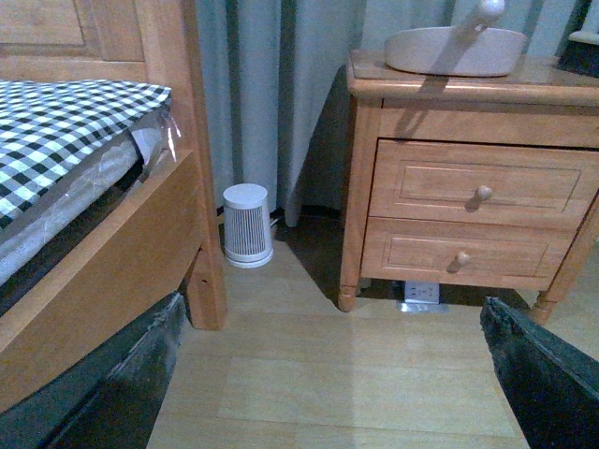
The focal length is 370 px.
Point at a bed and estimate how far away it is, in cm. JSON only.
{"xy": [85, 235], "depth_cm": 34.7}
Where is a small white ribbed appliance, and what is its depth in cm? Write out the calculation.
Location: (246, 225)
Edge pixels: (248, 183), (248, 267)
Size in the image = 267 - 183 = 84 px
Actual size: about 21.9 cm
Depth = focal length * actual size / size in the image = 370 * 21.9 / 84 = 96.5 cm
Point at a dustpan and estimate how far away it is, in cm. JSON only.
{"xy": [456, 49], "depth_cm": 56.2}
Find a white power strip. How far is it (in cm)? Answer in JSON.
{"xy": [421, 292], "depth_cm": 88.0}
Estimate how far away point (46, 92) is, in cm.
40.8
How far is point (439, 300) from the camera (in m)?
0.89
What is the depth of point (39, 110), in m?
0.35
